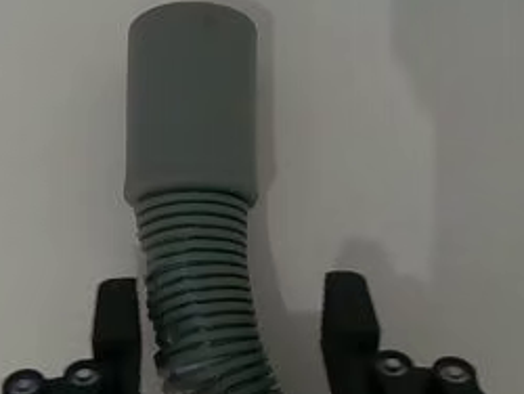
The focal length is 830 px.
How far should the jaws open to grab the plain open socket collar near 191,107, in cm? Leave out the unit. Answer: 2.8
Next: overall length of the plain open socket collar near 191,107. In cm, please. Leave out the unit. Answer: 4.2
